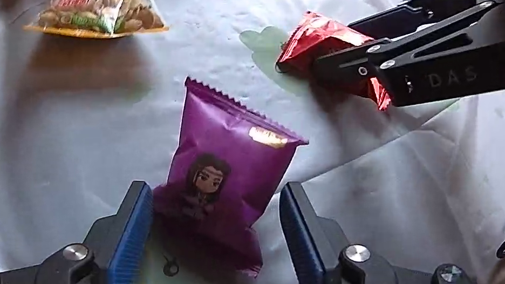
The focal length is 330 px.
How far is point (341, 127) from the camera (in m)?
0.176
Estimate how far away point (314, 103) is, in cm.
18.4
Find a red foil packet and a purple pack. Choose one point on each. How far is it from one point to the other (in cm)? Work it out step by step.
Red foil packet: pixel (317, 36), depth ~ 19.1 cm
Purple pack: pixel (233, 156), depth ~ 11.9 cm
Gap across the image ~ 8.0 cm
Depth gap = 19.1 - 11.9 = 7.2 cm
Distance = sqrt(gap across the image**2 + depth gap**2) = sqrt(8.0**2 + 7.2**2) = 10.8 cm
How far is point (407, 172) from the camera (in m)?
0.163
